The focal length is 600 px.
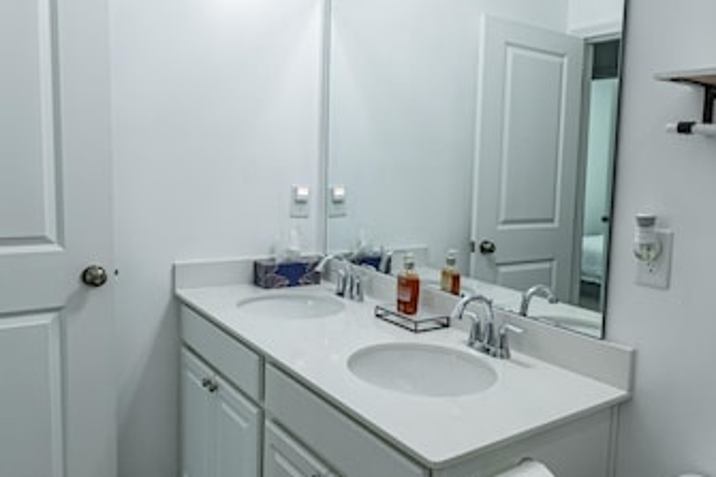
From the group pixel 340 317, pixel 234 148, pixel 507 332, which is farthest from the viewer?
pixel 234 148

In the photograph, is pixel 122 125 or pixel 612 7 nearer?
pixel 612 7

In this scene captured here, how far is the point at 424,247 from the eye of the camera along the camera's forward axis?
2057 mm

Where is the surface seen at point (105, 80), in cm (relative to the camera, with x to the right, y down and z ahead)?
(-74, -49, 200)

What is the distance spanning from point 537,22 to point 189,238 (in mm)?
1446

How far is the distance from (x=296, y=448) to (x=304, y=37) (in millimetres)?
1579

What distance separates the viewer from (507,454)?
1150 mm

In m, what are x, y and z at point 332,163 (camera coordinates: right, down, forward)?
(-0.08, -0.30, 2.46)

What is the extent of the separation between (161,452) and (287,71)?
1476 millimetres

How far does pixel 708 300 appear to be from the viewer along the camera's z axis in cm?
114

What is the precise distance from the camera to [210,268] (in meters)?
2.37

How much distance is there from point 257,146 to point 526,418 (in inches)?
62.2

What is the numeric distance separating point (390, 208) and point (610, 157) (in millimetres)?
1015

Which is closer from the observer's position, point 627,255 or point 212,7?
point 627,255

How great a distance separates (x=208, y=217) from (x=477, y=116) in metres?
1.09

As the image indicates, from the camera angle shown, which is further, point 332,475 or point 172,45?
point 172,45

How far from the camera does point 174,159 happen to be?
2268 millimetres

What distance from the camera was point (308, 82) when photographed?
246 centimetres

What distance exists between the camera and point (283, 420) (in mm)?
1578

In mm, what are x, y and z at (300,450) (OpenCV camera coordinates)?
(-121, 498, 1503)

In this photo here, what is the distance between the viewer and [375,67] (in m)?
2.24

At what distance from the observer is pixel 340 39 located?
237cm

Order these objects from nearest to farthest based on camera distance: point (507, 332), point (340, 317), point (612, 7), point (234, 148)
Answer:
point (612, 7) → point (507, 332) → point (340, 317) → point (234, 148)
